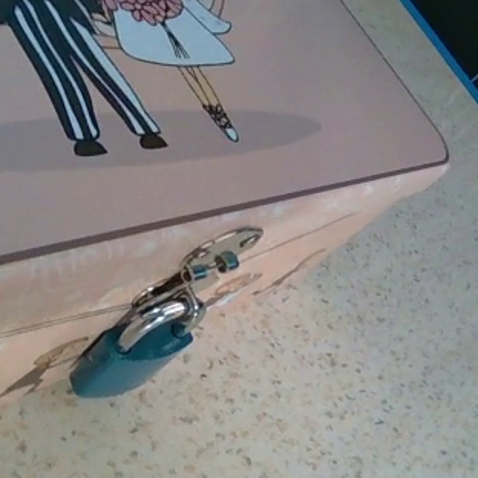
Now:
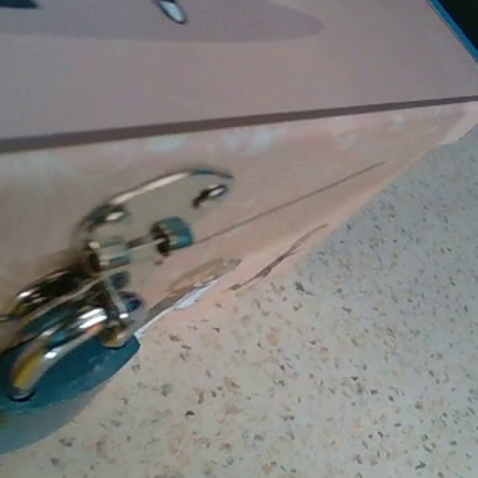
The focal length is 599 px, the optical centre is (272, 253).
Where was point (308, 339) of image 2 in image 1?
[293, 323]
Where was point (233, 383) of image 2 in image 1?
[235, 355]
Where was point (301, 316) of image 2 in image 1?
[287, 306]
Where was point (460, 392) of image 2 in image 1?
[416, 368]
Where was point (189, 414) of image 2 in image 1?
[202, 376]
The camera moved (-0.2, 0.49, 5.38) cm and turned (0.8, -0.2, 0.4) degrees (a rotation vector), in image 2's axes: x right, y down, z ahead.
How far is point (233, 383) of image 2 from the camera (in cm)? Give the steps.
Same point in image 1: (235, 355)
Lens distortion: small
Without the rotation = (235, 355) rotated by (-0.8, 0.2, -0.4) degrees = (238, 364)
Parallax in y = 364 - 383 = -19 px
Pixels from centre = 364 - 253 = 111 px
Depth = (focal length · move down - pixels from centre · move ahead) / parallax = (599 · 0.49 - 111 · 5.38) / (-19) = (293.51 - 597.18) / (-19) = -303.67 / (-19) = 16.0 cm
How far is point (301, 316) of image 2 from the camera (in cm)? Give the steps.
Same point in image 1: (287, 306)
Lens distortion: small
Without the rotation = (287, 306) rotated by (-0.8, 0.2, -0.4) degrees = (290, 314)
Parallax in x = 290 - 301 = -11 px
Pixels from centre = 290 - 272 = 18 px
Depth = (focal length · move right - pixels from centre · move ahead) / parallax = (599 · (-0.2) - 18 · 5.38) / (-11) = (-119.8 - 96.84) / (-11) = -216.64 / (-11) = 19.7 cm
